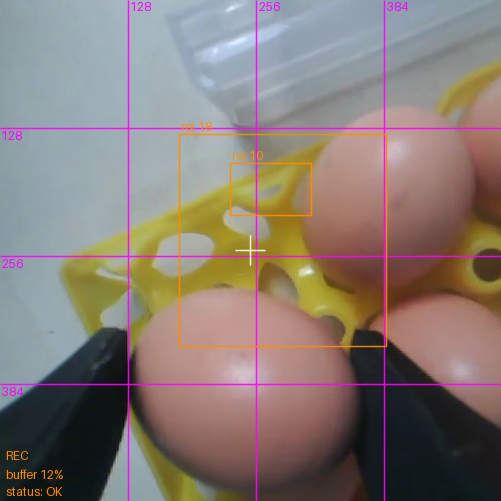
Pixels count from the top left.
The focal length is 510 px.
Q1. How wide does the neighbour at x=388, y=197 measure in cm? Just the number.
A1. 4.0

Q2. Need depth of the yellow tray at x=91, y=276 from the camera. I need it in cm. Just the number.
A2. 17.7

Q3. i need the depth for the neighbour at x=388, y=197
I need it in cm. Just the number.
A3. 12.1

